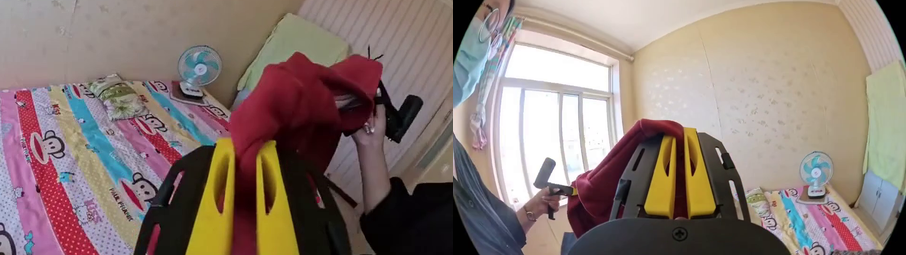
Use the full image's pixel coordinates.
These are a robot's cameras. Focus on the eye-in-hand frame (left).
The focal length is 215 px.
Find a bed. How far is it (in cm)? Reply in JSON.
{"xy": [67, 174], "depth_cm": 70.3}
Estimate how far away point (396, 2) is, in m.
2.041
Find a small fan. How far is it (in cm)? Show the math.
Position in the image: (199, 68)
Edge pixels: (179, 56), (212, 81)
Apparent size = √((212 - 179)² + (81 - 56)²) = 41 px
Physical size ≈ 33.9 cm
Distance = focal length · physical size / apparent size = 215 · 33.9 / 41 = 177.8 cm
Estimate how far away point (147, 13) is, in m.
1.275
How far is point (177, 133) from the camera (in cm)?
133.0
